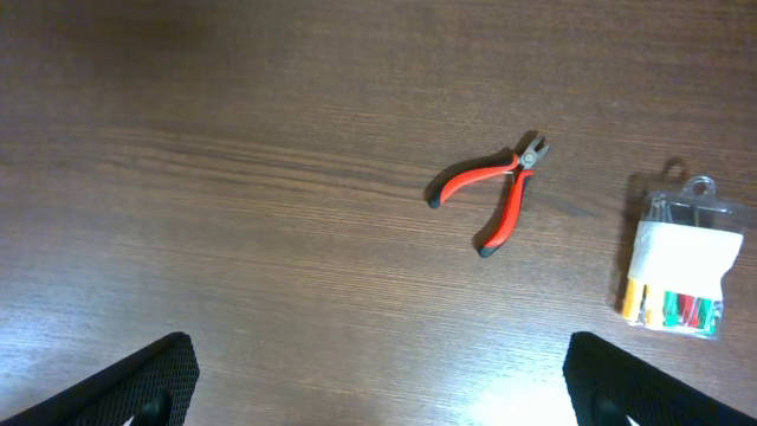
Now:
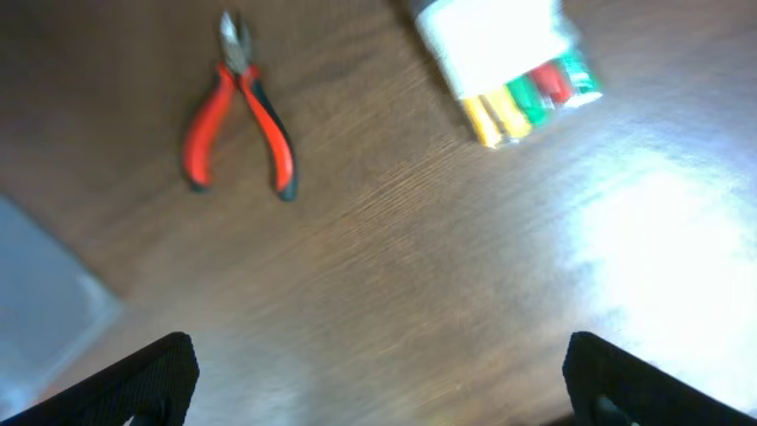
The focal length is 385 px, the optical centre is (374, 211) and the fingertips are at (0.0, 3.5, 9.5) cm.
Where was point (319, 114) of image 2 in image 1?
[540, 224]
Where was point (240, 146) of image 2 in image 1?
[478, 202]
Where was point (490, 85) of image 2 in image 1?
[658, 285]
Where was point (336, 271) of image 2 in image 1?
[464, 324]
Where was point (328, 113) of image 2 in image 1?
[545, 227]
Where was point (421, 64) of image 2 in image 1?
[619, 244]
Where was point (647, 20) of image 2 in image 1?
out of view
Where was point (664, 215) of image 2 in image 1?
out of view
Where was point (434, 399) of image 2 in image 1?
out of view
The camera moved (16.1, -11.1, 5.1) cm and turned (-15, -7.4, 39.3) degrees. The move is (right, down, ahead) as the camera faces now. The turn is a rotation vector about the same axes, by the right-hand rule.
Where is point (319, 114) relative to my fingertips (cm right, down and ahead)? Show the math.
Match in image 1: (540, 224)
Lens distortion: small
With the camera's turn undone = (540, 224) rotated by (15, 7.4, -39.3) degrees = (542, -16)
Shift in x = 542 - 319 = 223 px
Pixels from centre = 542 - 374 = 168 px
Depth = (focal length × move right - pixels from centre × move ahead) / shift = (385 × 16.1 - 168 × 5.1) / 223 = (6198.5 - 856.8) / 223 = 5341.7 / 223 = 24.0 cm
Right of the camera = (x - centre x) × depth / focal length = (319 - 374) × 24.0 / 385 = -3.4 cm
Down from the camera = (y - centre y) × depth / focal length = (114 - 211) × 24.0 / 385 = -6.0 cm
Offset = (right, down, depth) - fingertips = (-3.4, -6.0, 24.0) - (0.0, 3.5, 9.5) = (-3.4, -9.5, 14.5) cm
Would the fingertips close on that exact spot? no
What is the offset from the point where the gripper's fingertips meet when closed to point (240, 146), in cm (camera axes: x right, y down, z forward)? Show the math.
Match in image 1: (478, 202)
Lens distortion: small
With the camera's turn undone = (478, 202) rotated by (15, 7.4, -39.3) degrees = (470, 13)
Shift in x = 470 - 240 = 230 px
Pixels from centre = 470 - 374 = 96 px
Depth = (focal length × move right - pixels from centre × move ahead) / shift = (385 × 16.1 - 96 × 5.1) / 230 = (6198.5 - 489.6) / 230 = 5708.9 / 230 = 24.8 cm
Right of the camera = (x - centre x) × depth / focal length = (240 - 374) × 24.8 / 385 = -8.6 cm
Down from the camera = (y - centre y) × depth / focal length = (146 - 211) × 24.8 / 385 = -4.2 cm
Offset = (right, down, depth) - fingertips = (-8.6, -4.2, 24.8) - (0.0, 3.5, 9.5) = (-8.6, -7.7, 15.3) cm
Would the fingertips close on that exact spot? no
